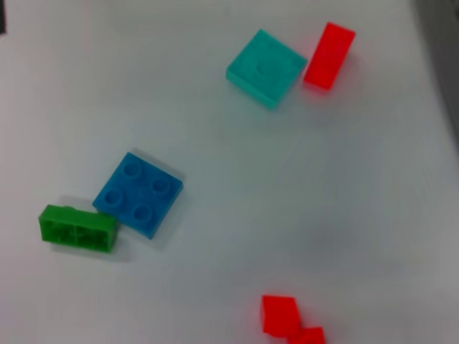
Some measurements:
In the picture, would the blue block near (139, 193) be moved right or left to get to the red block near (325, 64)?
right
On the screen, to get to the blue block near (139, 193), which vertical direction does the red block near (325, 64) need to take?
down
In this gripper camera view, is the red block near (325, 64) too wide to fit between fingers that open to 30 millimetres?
no
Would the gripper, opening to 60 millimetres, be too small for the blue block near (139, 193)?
no
